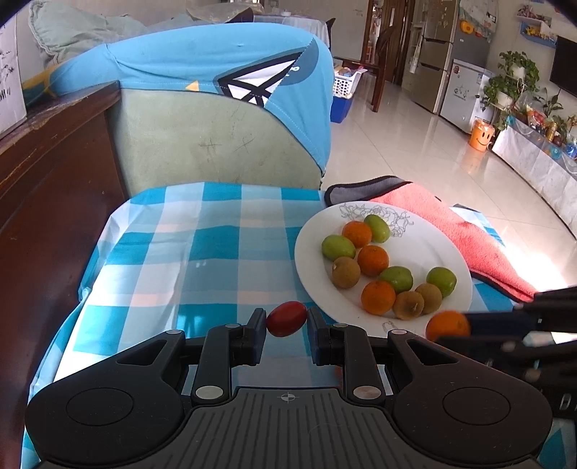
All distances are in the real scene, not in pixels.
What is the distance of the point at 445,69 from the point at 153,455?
3290 mm

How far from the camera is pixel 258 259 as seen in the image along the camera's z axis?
28.6 centimetres

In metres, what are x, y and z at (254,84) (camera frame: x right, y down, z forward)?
(-0.043, -0.204, 0.287)

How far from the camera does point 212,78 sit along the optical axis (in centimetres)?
27.5

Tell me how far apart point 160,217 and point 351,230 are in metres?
0.24

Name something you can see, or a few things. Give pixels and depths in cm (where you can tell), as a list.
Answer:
- dark wooden cabinet [53, 162]
- blue cloth [223, 71]: 27.0 cm
- small red tomato [286, 318]: 13.9 cm
- white plate [432, 238]: 30.9 cm

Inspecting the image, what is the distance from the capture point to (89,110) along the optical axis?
8.08 inches

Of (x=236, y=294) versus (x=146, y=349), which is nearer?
(x=146, y=349)

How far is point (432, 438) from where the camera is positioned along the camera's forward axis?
0.04 meters

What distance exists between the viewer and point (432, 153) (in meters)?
1.49

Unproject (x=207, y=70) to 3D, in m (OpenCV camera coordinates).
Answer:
(-0.101, -0.219, 0.266)

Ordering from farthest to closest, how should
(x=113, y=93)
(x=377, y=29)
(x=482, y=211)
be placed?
1. (x=377, y=29)
2. (x=482, y=211)
3. (x=113, y=93)

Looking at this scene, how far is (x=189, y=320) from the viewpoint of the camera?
8.78 inches

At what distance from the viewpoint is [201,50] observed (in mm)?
249

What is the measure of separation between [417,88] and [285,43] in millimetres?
3406

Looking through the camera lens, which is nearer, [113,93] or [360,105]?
[113,93]

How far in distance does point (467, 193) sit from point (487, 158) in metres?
0.98

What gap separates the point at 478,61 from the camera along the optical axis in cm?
183.0
